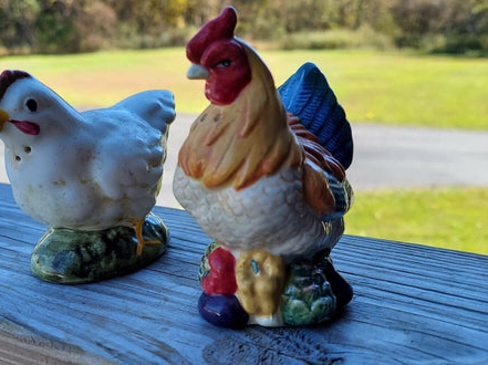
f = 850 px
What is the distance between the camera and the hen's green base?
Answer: Approx. 0.301 m.
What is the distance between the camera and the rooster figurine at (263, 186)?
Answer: Approx. 0.253 m.
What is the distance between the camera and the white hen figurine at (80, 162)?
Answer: Approx. 0.297 m.
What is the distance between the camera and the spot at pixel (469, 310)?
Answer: Approx. 0.268 m.
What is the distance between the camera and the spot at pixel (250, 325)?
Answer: Approx. 0.264 m.
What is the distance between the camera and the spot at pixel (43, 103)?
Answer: Approx. 0.290 m.
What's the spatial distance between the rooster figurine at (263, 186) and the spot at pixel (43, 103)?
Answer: Approx. 0.086 m.
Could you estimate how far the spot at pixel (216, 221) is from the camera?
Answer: Approx. 0.261 m.
